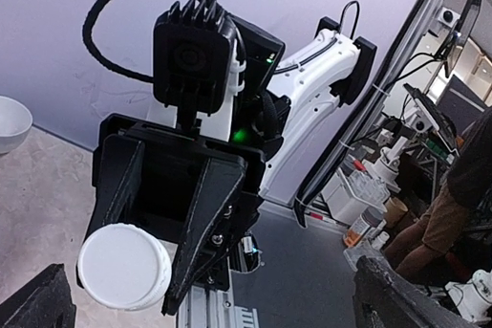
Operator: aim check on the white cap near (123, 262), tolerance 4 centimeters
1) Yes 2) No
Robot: 1)
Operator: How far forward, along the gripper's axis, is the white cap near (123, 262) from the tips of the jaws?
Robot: 0.008 meters.
